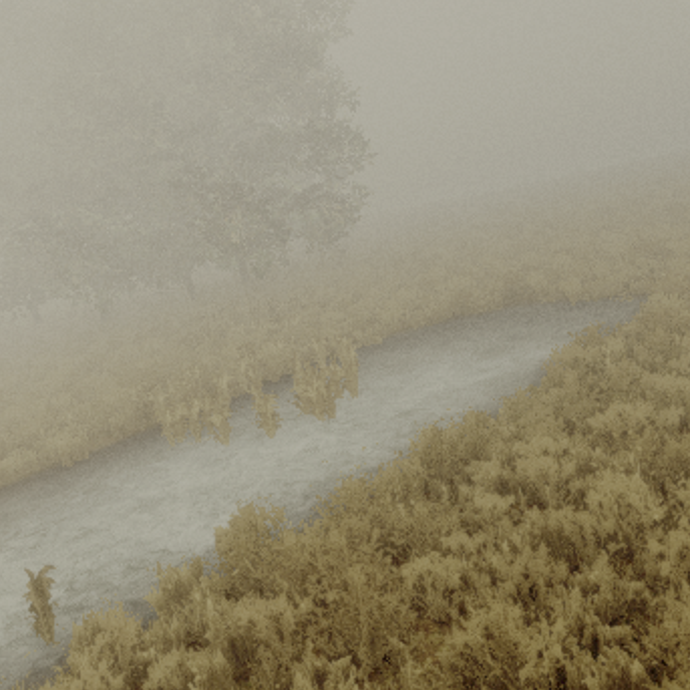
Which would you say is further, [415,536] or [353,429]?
[353,429]

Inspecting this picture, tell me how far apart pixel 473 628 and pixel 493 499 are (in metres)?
2.12

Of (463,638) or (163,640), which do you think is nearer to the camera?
(463,638)

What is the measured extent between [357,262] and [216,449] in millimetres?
16370

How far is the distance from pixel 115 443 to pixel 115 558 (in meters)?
4.39

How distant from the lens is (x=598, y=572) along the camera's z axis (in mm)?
5638

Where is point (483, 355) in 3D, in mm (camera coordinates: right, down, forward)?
(2644, 83, 13140)

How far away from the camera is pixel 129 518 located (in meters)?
9.42

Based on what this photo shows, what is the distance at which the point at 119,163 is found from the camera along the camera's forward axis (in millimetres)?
25495

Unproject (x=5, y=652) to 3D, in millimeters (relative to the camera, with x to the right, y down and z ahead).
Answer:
(-3519, 3086, 6939)

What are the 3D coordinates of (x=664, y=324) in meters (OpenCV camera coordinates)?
(5.00, -0.43, 10.84)

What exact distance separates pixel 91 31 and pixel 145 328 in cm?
1159

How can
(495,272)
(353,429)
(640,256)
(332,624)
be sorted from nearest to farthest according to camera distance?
(332,624)
(353,429)
(640,256)
(495,272)

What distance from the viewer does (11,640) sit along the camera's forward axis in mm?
7149

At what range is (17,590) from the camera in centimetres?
817

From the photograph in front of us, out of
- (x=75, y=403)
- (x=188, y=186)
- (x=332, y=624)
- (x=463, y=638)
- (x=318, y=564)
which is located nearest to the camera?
(x=463, y=638)

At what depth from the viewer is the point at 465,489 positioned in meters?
7.62

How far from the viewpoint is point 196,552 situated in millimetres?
8121

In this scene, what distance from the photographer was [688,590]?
5.25m

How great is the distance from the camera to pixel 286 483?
9.46 metres

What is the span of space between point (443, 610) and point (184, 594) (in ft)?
8.64

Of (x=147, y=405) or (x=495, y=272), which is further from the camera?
(x=495, y=272)
